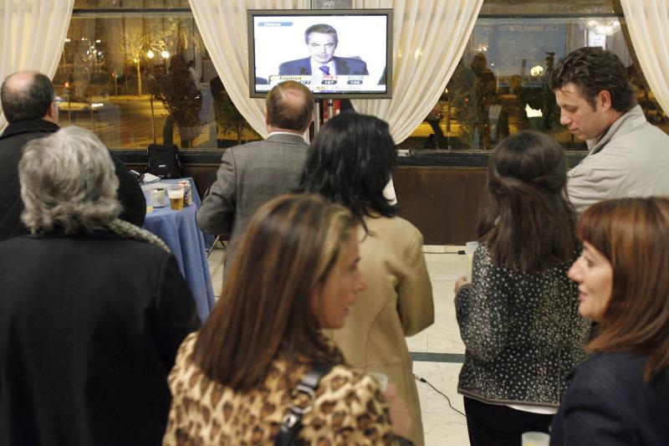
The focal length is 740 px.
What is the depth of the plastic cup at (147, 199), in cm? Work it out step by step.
Endpoints: (145, 188), (149, 213)
Actual size ≈ 16.2 cm
Apparent size = sqrt((149 - 145)^2 + (213 - 188)^2) = 25 px
Distance = focal length * actual size / apparent size = 740 * 16.2 / 25 = 479.5 cm
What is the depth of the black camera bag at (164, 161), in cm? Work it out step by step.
Endpoints: (164, 144), (164, 178)
Actual size ≈ 29.0 cm
Apparent size = 178 - 144 = 34 px
Distance = focal length * actual size / apparent size = 740 * 29.0 / 34 = 631.2 cm
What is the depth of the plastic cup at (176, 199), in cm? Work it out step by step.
Endpoints: (176, 186), (176, 210)
Actual size ≈ 14.3 cm
Apparent size = 210 - 186 = 24 px
Distance = focal length * actual size / apparent size = 740 * 14.3 / 24 = 440.9 cm
